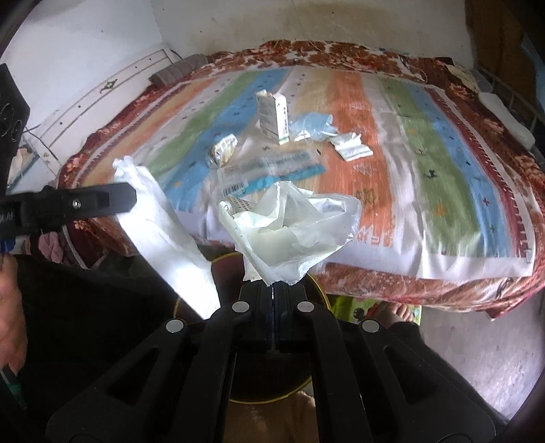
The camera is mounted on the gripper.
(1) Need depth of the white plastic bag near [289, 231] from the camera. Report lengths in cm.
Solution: Roughly 11.8 cm from the viewpoint.
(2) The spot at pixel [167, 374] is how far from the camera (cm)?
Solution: That's 4.2 cm.
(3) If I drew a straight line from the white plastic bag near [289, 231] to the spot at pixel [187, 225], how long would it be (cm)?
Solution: That's roughly 29.0 cm.
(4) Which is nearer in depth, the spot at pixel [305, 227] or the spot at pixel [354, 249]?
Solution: Pretty sure it's the spot at pixel [305, 227].
